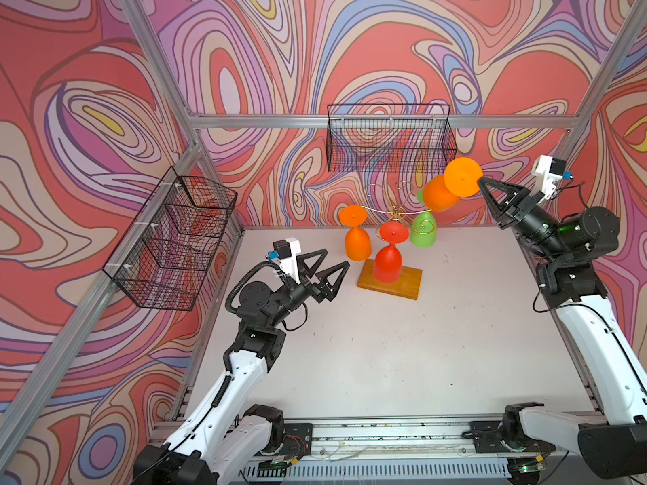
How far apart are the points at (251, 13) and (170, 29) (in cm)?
21.1
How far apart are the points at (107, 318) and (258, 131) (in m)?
0.67
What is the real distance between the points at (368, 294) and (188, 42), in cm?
87.9
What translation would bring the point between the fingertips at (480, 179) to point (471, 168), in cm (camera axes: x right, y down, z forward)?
-1.7, -2.0, -0.2
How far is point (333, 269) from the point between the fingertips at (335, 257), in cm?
6.7
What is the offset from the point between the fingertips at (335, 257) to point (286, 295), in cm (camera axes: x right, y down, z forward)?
-9.5, 7.8, -6.6
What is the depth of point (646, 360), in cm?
70.8
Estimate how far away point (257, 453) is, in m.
0.72
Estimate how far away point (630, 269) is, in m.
0.76
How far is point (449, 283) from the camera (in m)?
1.06
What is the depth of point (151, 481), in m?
0.38
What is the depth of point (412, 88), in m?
0.89
